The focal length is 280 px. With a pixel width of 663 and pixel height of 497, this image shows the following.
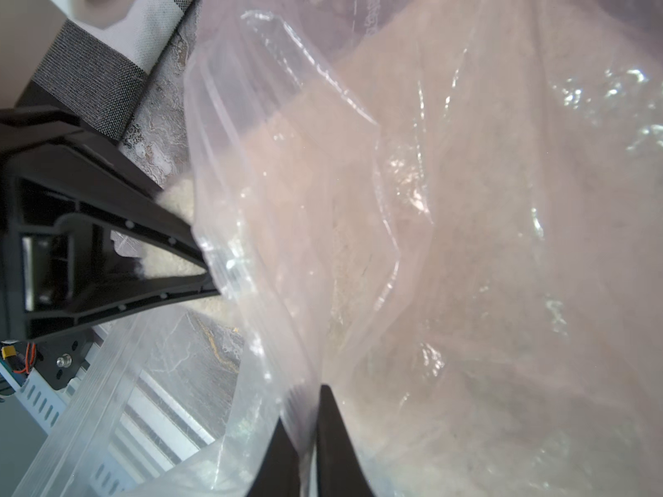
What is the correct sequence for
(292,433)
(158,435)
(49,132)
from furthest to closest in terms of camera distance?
1. (158,435)
2. (49,132)
3. (292,433)

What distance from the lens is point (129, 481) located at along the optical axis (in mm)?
264

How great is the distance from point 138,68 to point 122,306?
28.1cm

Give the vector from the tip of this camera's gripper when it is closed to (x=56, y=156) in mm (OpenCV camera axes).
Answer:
(-88, -80, -7)

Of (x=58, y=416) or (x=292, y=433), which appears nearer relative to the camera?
(x=292, y=433)

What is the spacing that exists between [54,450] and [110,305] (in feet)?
1.083

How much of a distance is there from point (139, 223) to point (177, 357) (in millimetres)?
210

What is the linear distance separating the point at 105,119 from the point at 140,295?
26.9 centimetres

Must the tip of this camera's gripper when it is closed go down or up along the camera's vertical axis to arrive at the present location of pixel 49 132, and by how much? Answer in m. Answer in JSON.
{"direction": "up", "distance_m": 0.090}

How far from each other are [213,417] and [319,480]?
0.250 meters

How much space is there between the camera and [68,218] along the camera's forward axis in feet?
0.310

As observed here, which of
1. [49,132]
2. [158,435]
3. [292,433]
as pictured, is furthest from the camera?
[158,435]

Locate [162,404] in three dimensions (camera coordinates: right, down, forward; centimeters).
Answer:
(-17.2, 14.7, 26.8)

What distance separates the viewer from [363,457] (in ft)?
0.666

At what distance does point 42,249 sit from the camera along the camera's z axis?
9.3 cm

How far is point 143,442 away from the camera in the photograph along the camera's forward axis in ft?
0.875

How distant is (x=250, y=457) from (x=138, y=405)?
13.0cm

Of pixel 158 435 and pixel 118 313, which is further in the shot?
pixel 158 435

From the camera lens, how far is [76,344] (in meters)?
0.282

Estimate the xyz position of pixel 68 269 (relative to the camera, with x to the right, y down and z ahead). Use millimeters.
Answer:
(-106, 8, 102)

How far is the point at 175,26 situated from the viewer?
28.8 centimetres

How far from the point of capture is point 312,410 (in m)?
0.083

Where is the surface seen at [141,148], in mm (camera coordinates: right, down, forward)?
(-210, -104, 288)

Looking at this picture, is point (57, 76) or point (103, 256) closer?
point (103, 256)

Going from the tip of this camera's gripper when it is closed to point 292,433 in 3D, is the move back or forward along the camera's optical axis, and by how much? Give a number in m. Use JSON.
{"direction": "back", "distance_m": 0.023}

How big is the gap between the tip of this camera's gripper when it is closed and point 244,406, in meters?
0.198

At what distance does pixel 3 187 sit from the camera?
0.081 meters
